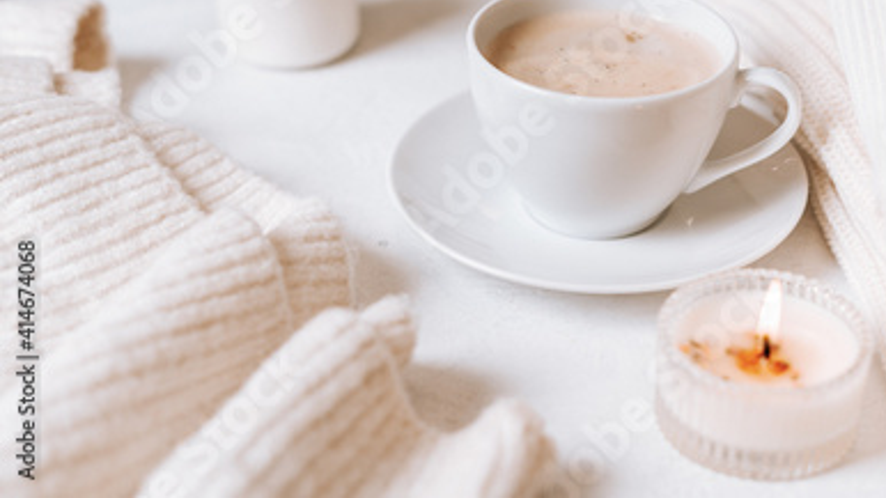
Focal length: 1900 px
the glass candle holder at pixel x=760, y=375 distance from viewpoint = 595mm
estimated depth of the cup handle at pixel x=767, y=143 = 679mm
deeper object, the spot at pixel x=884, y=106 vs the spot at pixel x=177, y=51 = The spot at pixel x=177, y=51
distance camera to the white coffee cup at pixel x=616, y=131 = 639mm
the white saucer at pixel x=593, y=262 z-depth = 662mm
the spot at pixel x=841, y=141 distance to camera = 673mm
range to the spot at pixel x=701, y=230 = 681mm
